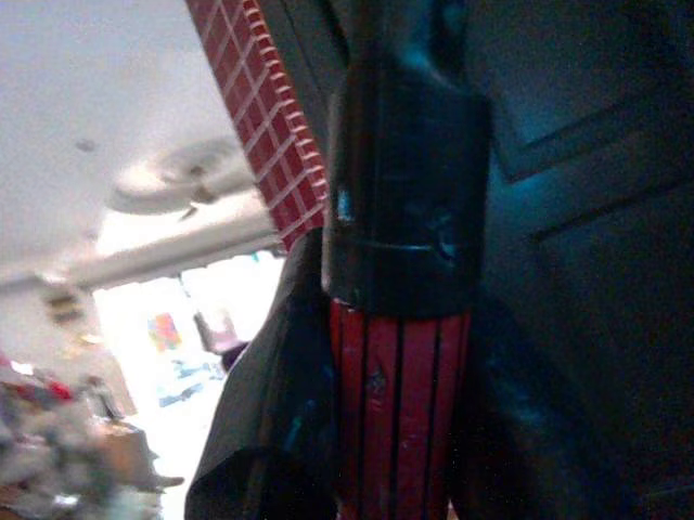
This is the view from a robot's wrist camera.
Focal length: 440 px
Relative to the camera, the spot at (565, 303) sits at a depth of 0.543 m.
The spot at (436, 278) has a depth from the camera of 0.056 m.
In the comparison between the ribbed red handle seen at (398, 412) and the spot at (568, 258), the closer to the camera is the ribbed red handle seen at (398, 412).
